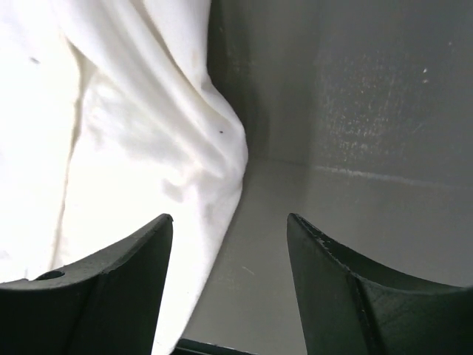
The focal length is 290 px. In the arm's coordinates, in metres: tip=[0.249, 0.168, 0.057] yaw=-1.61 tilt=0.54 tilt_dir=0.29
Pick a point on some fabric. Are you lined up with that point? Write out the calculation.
Fabric: pixel (155, 147)
Where the gripper would land: (243, 186)
Gap right in the picture ≈ -0.057 m
Gap up in the picture ≈ 0.025 m
Picture right, in the arm's axes = (cos(yaw), sin(yaw)) = (cos(-1.61), sin(-1.61)) = (-0.039, -0.999)
Picture up, in the arm's axes = (-sin(yaw), cos(yaw)) = (0.999, -0.039)
Move = gap right × picture right + gap up × picture up = -0.057 × (-0.039, -0.999) + 0.025 × (0.999, -0.039) = (0.027, 0.056) m
New position = tip + move = (0.249, 0.168) + (0.027, 0.056) = (0.276, 0.224) m
Length of the move = √(0.027² + 0.056²) = 0.062 m
Lined up (within 0.02 m)? 0.062 ≥ 0.02, so no
